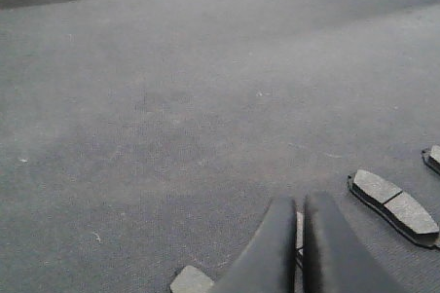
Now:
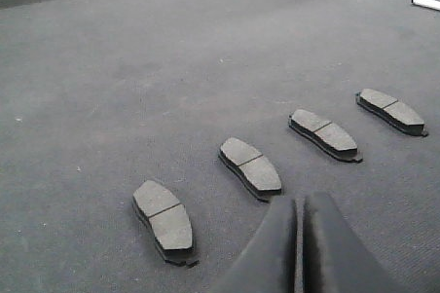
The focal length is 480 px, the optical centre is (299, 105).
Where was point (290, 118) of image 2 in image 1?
[350, 180]
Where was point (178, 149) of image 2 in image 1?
[219, 216]
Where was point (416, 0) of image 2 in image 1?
out of view
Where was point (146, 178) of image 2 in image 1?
[184, 259]
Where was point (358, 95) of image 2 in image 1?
[426, 153]
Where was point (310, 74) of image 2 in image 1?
[363, 119]
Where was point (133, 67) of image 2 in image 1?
[159, 96]
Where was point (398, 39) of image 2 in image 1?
out of view
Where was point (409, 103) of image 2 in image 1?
out of view
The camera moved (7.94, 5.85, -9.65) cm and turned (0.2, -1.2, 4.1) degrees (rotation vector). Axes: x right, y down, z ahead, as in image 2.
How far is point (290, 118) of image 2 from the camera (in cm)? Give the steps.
In image 1: (350, 180)
Lens distortion: small
Corrected for the turn = (350, 180) rotated by (-0.2, 1.2, -4.1) degrees = (366, 178)
Parallax in x = 366 − 290 = 76 px
Pixels from centre = 366 − 299 = 67 px
Depth = (focal length × move right − pixels from centre × move ahead) ÷ parallax = (480 × 7.94 − 67 × (-9.65)) ÷ 76 = (3811.2 − (-646.55)) ÷ 76 = 4457.75 ÷ 76 = 58.7 cm
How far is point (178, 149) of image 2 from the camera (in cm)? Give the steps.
In image 1: (219, 216)
Lens distortion: small
Corrected for the turn = (219, 216) rotated by (-0.2, 1.2, -4.1) degrees = (237, 222)
Parallax in y = 222 − 149 = 73 px
Pixels from centre = 222 − 105 = 117 px
Depth = (focal length × move down − pixels from centre × move ahead) ÷ parallax = (480 × 5.85 − 117 × (-9.65)) ÷ 73 = (2808 − (-1129.05)) ÷ 73 = 3937.05 ÷ 73 = 53.9 cm
